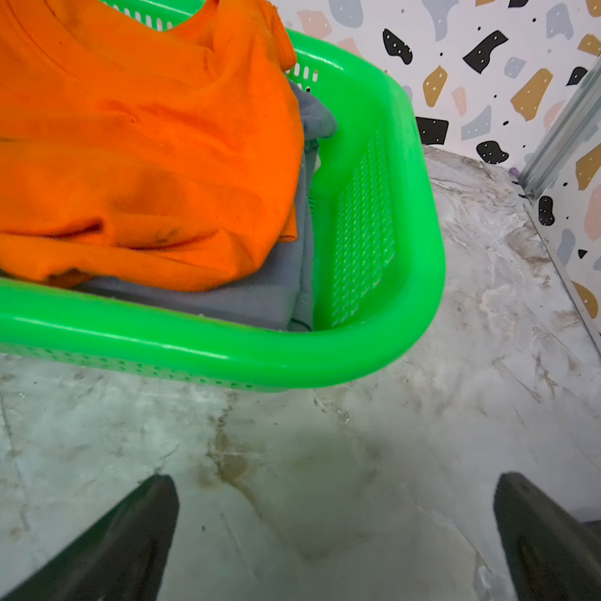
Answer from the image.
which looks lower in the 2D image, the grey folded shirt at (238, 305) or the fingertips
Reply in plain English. In the 2D image, the fingertips appear lower than the grey folded shirt at (238, 305).
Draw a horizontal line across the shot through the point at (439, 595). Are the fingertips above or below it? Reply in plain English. In the shot, the fingertips are above the point at (439, 595).
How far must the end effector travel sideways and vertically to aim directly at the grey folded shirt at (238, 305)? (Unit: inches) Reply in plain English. Needs 1.6 inches to the left and 1.0 inches up to point at the grey folded shirt at (238, 305).
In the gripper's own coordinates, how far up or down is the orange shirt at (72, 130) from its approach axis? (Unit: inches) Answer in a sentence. In the tool frame, the vertical correction needed to align with the orange shirt at (72, 130) is 3.3 inches up.
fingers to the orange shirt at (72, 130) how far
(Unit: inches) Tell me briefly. Close to 7.7 inches.
